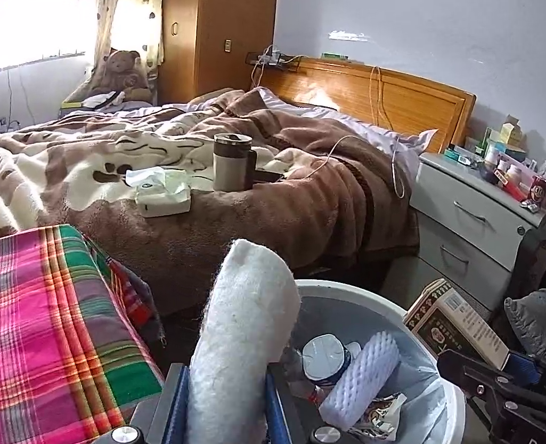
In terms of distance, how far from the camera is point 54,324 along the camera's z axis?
0.228 meters

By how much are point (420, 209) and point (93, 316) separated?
34.71 inches

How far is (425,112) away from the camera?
1.174 meters

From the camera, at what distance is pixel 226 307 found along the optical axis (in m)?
0.114

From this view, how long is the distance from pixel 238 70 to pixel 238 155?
1544mm

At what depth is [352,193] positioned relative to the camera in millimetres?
824

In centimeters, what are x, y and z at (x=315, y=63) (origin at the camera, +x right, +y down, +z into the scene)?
(25.1, -87.4, 164.0)

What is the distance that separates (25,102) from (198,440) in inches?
106.90

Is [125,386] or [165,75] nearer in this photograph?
[125,386]

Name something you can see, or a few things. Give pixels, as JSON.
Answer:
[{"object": "brown blanket bed", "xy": [125, 191]}]

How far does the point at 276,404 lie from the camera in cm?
8.6

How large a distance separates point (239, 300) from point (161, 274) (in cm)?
44.5

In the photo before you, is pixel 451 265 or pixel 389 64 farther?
pixel 389 64

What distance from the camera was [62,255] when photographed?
322mm

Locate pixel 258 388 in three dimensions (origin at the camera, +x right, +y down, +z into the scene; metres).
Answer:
(-0.004, 0.055, 0.099)

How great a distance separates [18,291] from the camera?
256mm

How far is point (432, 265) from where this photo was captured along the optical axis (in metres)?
0.892

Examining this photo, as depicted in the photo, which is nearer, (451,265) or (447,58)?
(451,265)
